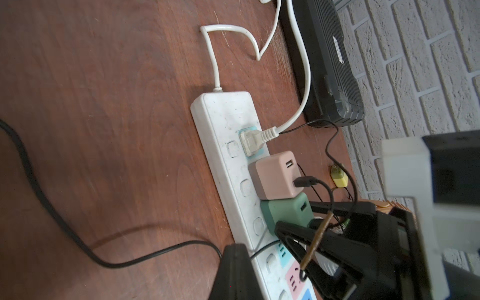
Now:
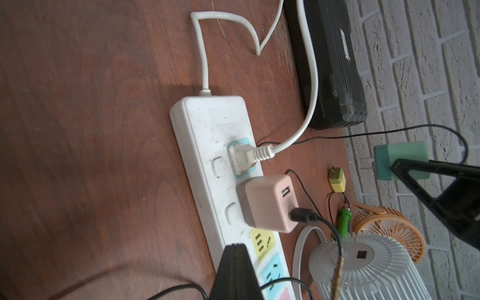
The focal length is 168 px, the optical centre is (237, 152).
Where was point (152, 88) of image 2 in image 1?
[172, 87]
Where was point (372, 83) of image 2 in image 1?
[368, 84]
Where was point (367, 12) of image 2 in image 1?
[358, 20]
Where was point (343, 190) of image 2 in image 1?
[345, 185]
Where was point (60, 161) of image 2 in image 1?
[106, 141]
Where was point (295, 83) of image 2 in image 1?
[293, 85]
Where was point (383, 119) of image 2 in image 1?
[382, 117]
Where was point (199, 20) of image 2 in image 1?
[208, 32]
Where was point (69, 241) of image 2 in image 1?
[112, 203]
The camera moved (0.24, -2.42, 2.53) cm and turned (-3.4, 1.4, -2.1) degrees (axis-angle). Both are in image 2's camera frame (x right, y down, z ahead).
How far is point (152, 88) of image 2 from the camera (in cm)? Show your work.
Same point in image 1: (172, 87)
Lens distortion: small
Corrected for the turn = (172, 87) rotated by (3.4, -1.4, 2.1) degrees = (168, 72)
Shift in x = 168 - 152 = 16 px
Pixels from centre = 168 - 237 = -69 px
Depth = (focal length * move right - pixels from centre * move ahead) / shift = (168 * 0.24 - (-69) * 2.53) / 16 = (40.32 - (-174.57)) / 16 = 214.89 / 16 = 13.4 cm
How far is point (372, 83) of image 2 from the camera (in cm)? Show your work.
Same point in image 1: (368, 84)
Lens distortion: small
Corrected for the turn = (368, 84) rotated by (3.4, -1.4, 2.1) degrees = (367, 78)
Shift in x = 367 - 372 = -5 px, too small to triangulate
Depth ≈ 54.9 cm
